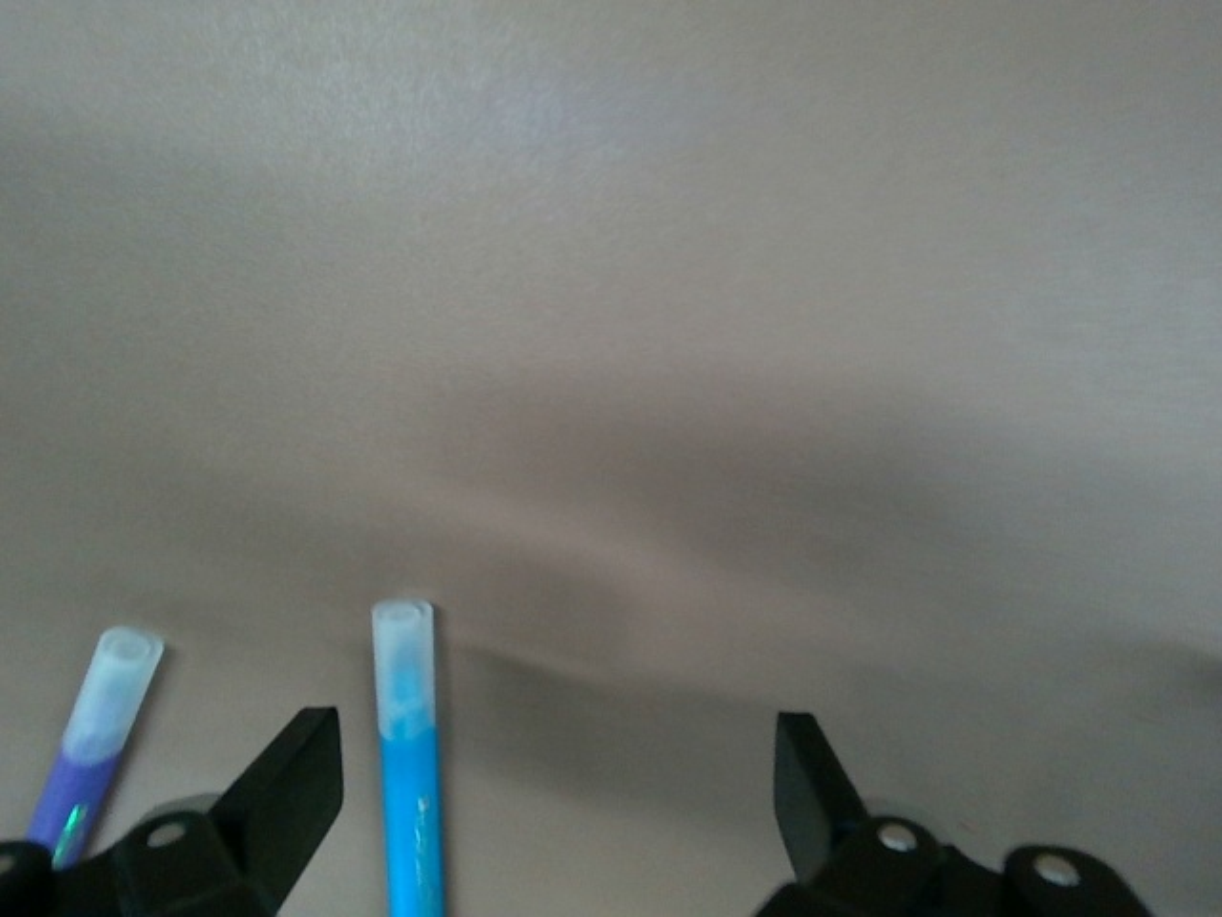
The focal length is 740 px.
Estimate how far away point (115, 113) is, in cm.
17.0
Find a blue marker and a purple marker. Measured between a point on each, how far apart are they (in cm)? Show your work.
Blue marker: pixel (401, 621), depth ≈ 19.7 cm
Purple marker: pixel (125, 658), depth ≈ 20.0 cm
Gap in the image plane ≈ 7.8 cm
Depth gap = 20.0 - 19.7 = 0.3 cm
Total distance = √(gap in the image plane² + depth gap²) = √(7.8² + 0.3²) = 7.8 cm
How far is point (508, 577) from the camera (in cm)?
19.7
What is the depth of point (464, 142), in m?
0.17
